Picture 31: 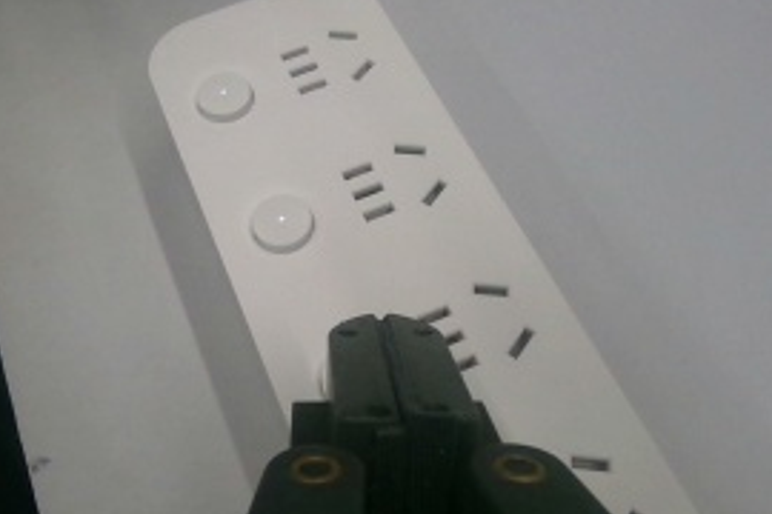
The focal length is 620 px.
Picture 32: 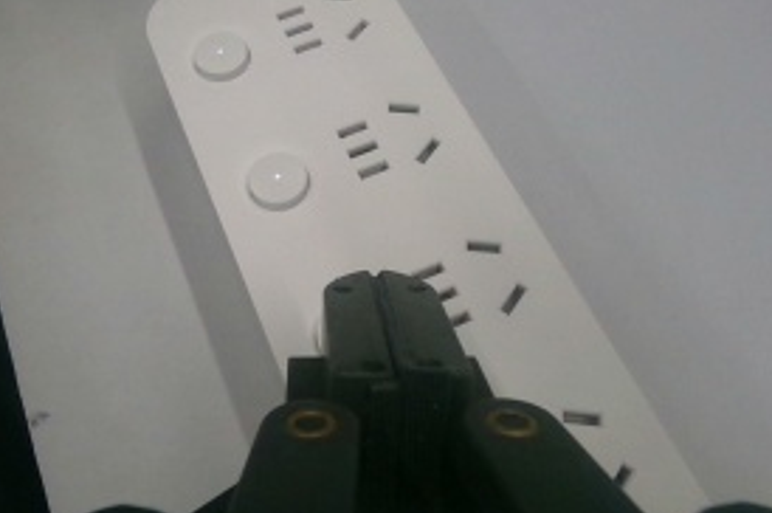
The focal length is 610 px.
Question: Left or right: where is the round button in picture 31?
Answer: Left

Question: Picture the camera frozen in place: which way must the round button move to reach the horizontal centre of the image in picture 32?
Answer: Right

